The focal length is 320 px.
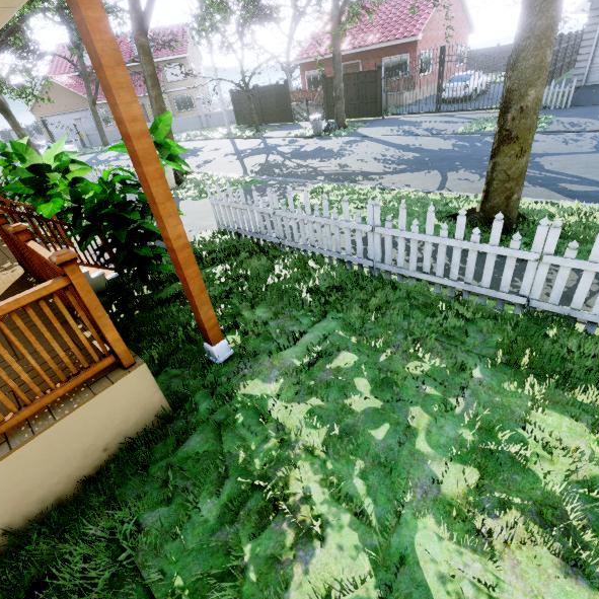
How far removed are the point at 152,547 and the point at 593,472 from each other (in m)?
3.21

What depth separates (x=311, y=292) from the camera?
4.82 m

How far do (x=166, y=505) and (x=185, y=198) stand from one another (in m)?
9.66

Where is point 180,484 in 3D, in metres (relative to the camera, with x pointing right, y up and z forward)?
(-0.97, -1.51, 2.71)

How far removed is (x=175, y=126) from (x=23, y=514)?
3379cm

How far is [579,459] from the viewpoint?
8.07 ft

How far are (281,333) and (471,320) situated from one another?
7.61 ft

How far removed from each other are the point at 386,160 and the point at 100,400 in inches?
444

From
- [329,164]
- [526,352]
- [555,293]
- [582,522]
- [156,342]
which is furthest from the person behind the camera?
[329,164]

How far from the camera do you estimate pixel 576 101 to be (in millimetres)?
13706

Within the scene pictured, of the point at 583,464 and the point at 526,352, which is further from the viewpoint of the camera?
the point at 526,352

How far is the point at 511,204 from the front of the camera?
5603mm

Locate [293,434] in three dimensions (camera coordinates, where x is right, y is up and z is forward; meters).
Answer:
(-0.05, -1.20, 2.95)

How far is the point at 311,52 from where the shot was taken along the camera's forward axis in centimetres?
2466

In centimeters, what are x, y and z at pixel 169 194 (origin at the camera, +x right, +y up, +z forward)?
(-114, 93, 283)

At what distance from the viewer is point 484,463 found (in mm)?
2410

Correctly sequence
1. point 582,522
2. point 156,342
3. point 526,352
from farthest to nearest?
1. point 156,342
2. point 526,352
3. point 582,522

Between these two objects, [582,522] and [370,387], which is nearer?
[582,522]

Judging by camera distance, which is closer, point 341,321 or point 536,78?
point 341,321

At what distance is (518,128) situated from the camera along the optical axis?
4878 mm

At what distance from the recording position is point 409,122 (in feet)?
53.8

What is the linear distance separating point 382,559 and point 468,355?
212 cm

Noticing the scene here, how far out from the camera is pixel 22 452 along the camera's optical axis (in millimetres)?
2354
